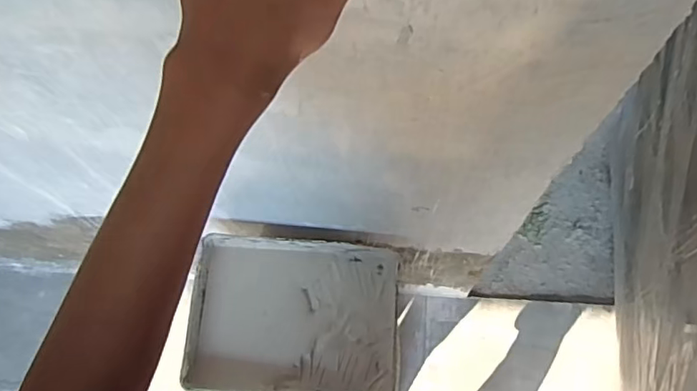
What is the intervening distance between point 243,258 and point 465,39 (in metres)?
0.63

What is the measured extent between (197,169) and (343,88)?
0.34 metres

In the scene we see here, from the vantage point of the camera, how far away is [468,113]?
23.78 inches

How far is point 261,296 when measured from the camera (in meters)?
0.99

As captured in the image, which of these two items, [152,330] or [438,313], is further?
[438,313]

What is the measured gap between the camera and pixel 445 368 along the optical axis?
4.442 feet

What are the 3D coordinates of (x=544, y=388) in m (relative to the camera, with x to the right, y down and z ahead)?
(0.488, 0.483, 1.349)

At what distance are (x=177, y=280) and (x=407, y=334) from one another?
3.841ft

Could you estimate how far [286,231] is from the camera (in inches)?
42.31

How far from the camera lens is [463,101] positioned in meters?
0.59

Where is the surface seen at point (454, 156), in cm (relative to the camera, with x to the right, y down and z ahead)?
(13.3, -4.6, 70.0)

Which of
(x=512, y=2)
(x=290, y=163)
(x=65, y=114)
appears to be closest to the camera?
(x=512, y=2)

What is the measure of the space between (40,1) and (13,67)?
0.446ft

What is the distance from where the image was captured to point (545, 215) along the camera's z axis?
1.50 meters

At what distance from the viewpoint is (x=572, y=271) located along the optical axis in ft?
4.75

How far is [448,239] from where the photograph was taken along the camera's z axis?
40.58 inches

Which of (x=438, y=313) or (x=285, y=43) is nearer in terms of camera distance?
(x=285, y=43)

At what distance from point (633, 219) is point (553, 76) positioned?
78.2 cm

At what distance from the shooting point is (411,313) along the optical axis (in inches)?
55.76

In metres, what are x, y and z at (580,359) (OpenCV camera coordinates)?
(0.574, 0.406, 1.344)

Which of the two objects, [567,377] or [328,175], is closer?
[328,175]

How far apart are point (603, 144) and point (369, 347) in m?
1.00

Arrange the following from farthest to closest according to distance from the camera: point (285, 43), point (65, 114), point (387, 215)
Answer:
point (387, 215), point (65, 114), point (285, 43)
